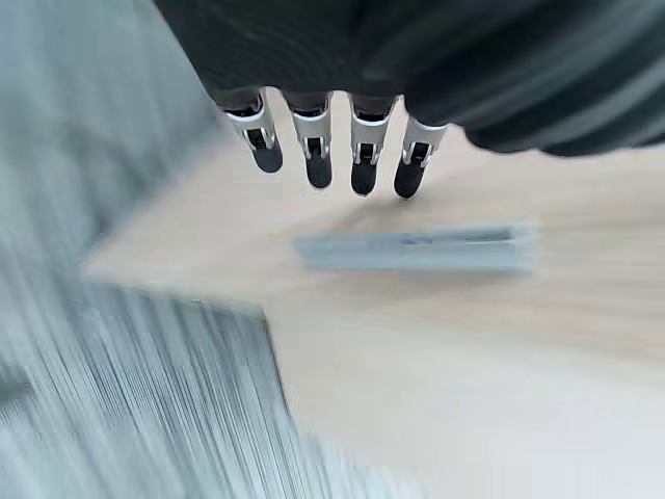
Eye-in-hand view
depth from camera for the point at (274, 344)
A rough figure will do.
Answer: That's 797 millimeters.
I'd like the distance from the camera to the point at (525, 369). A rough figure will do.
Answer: Estimated at 112 millimeters.
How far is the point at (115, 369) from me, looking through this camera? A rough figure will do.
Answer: It's about 595 millimeters away.
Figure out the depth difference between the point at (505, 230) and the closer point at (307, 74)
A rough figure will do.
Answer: Close to 22 millimeters.
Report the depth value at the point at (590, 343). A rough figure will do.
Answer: Approximately 71 millimeters.
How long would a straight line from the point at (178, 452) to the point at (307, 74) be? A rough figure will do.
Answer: Close to 803 millimeters.
